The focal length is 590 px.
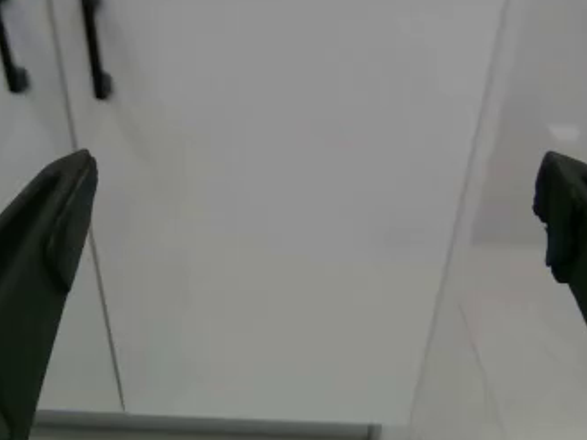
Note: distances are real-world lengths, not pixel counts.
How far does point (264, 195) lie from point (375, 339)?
0.770 feet

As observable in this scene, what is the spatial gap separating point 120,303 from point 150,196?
15.7cm

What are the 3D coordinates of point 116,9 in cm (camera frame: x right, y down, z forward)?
(-15.0, -17.8, 47.8)

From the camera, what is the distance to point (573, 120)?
1.191m

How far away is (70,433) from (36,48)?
0.619 m

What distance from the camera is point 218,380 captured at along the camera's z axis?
0.745m

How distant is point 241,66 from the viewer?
19.92 inches

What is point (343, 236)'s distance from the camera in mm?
611

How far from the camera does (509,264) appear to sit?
123.7cm

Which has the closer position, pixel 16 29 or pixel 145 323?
pixel 16 29

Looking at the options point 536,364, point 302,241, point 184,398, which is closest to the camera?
point 302,241

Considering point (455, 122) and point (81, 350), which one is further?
point (81, 350)

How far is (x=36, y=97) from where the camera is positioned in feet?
1.730

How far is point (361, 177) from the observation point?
22.39 inches

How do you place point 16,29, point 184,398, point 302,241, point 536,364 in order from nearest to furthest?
point 16,29 → point 302,241 → point 184,398 → point 536,364

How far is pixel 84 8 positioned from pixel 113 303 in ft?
1.136

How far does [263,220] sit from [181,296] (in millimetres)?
144

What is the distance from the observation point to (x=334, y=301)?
0.664 metres

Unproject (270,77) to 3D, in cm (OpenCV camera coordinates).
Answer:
(-2.2, -12.7, 51.2)

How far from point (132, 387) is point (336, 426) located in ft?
1.014

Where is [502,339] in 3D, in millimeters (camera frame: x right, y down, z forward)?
(370, 213, 1068)

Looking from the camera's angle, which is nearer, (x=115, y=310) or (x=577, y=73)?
(x=115, y=310)

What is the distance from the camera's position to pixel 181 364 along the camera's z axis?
2.393 ft
